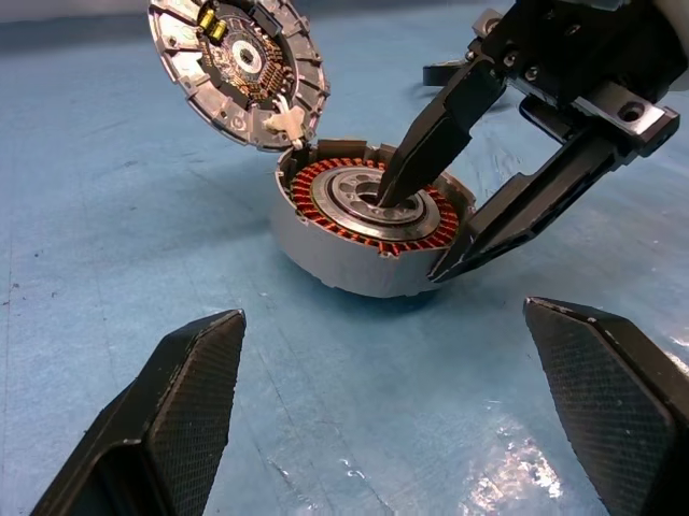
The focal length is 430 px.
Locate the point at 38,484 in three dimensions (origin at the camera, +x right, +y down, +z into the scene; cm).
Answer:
(-9.5, 7.0, 12.9)

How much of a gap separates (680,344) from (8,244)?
31.8cm

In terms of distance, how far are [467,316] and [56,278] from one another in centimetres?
18.6

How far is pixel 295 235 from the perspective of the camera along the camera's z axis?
18.1cm

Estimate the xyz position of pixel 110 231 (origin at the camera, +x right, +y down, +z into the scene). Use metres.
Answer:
(-0.122, -0.015, 0.217)

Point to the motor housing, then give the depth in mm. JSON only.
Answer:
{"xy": [373, 230], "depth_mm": 180}

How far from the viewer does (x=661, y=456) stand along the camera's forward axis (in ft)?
0.20

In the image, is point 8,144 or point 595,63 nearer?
point 595,63

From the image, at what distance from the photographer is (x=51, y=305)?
180 mm

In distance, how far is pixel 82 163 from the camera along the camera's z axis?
0.26m

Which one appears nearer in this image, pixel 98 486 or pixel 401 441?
pixel 98 486

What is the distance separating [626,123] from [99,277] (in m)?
0.22

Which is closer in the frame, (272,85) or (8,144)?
(272,85)

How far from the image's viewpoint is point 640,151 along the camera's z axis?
0.445 feet

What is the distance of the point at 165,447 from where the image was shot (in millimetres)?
63

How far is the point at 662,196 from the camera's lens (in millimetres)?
261

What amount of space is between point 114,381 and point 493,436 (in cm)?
13.8

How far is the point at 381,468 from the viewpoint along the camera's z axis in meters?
0.14
